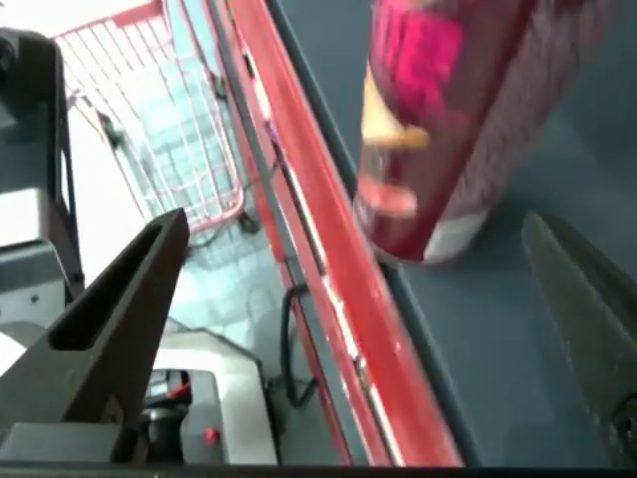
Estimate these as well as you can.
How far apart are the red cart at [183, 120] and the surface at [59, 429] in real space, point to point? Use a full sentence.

distance from the red cart at [183, 120] to the surface at [59, 429] is roughly 146.1 centimeters

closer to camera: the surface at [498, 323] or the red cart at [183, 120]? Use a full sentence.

Checking the surface at [498, 323] against the red cart at [183, 120], the one with less depth is the surface at [498, 323].

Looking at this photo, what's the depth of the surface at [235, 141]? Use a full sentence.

The camera is separated from the surface at [235, 141] by 133.2 centimeters.

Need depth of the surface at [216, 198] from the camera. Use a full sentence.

Along the camera's viewing axis, the surface at [216, 198] is 124.4 centimeters out.

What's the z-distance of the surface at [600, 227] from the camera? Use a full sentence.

In camera coordinates, the surface at [600, 227] has a depth of 23.0 centimeters.

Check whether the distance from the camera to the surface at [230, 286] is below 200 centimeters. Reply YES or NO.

YES.

